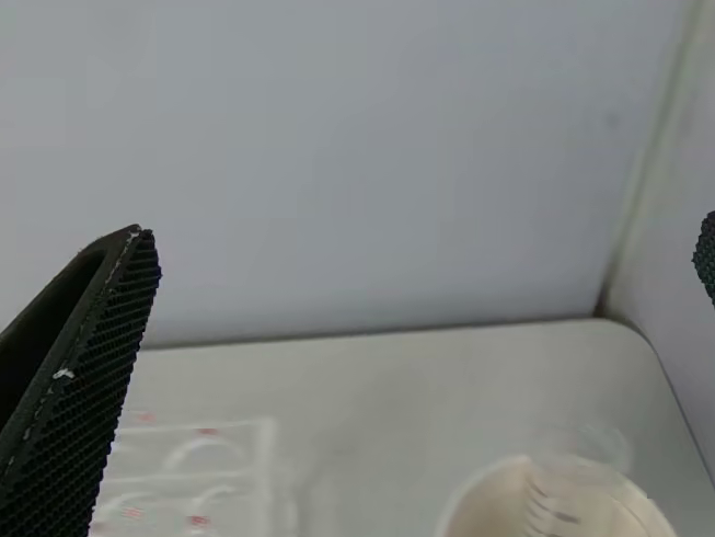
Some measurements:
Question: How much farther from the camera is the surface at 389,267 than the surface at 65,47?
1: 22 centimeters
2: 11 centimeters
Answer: 2: 11 centimeters

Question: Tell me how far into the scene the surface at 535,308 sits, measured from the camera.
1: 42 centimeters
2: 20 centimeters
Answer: 1: 42 centimeters

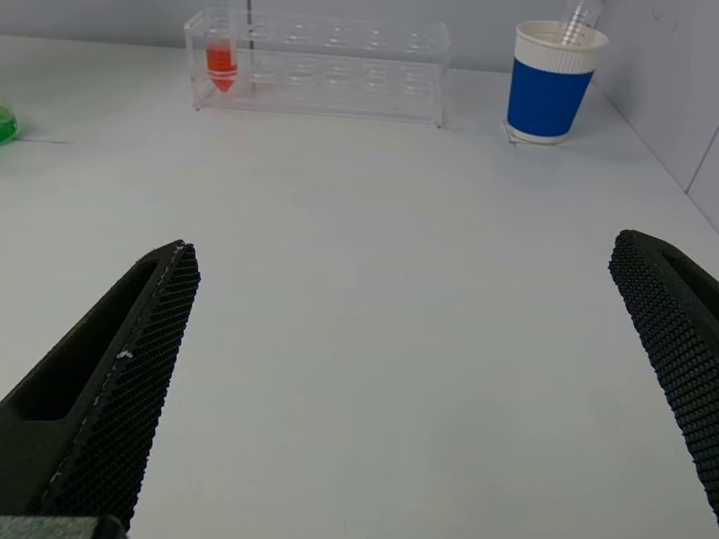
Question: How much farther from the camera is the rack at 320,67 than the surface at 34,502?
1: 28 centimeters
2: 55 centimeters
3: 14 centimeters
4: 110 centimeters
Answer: 2: 55 centimeters

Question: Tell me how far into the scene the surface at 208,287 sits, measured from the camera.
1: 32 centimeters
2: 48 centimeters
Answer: 1: 32 centimeters

